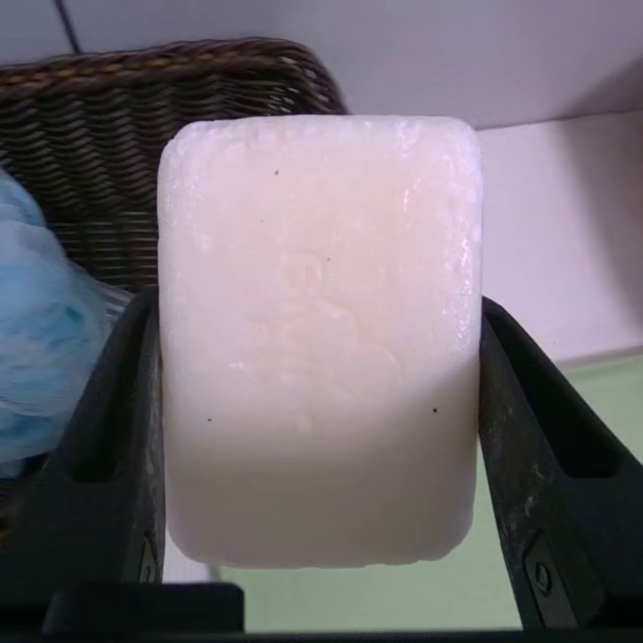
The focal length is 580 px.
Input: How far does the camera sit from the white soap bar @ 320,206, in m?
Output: Depth: 0.109 m.
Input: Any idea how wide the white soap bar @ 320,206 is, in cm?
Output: My estimate is 6.2 cm.
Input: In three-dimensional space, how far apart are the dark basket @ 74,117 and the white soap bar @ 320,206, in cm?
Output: It comes to 21.1 cm.
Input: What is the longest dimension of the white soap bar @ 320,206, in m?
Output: 0.089 m end to end.
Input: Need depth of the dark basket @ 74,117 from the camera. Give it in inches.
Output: Around 10.9 in.
